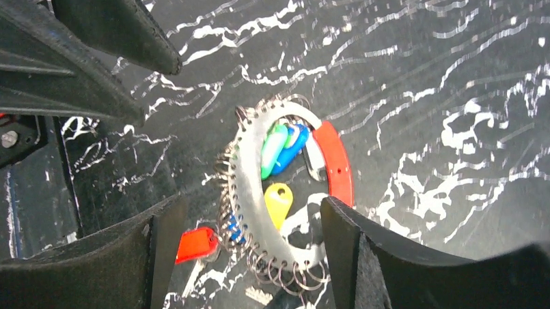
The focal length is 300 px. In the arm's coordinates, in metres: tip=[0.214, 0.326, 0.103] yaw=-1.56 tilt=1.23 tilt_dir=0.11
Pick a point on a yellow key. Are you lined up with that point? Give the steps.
Yellow key: pixel (277, 194)
Where the gripper would land if it went straight down: (284, 226)
Error right in the picture: about -0.004 m
Error up in the picture: about 0.024 m
Picture right, in the arm's axes = (cos(yaw), sin(yaw)) = (cos(-1.56), sin(-1.56)) = (0.011, -1.000)
Picture up, in the arm's axes = (-sin(yaw), cos(yaw)) = (1.000, 0.011)
Move = error right * picture right + error up * picture up = -0.004 * (0.011, -1.000) + 0.024 * (1.000, 0.011) = (0.024, 0.004) m
Goal = tip + move = (0.214, 0.326) + (0.024, 0.004) = (0.238, 0.330) m
Distance to move = sqrt(0.024^2 + 0.004^2) = 0.024 m
Lined up (within 0.02 m)? 0.024 >= 0.02, so no
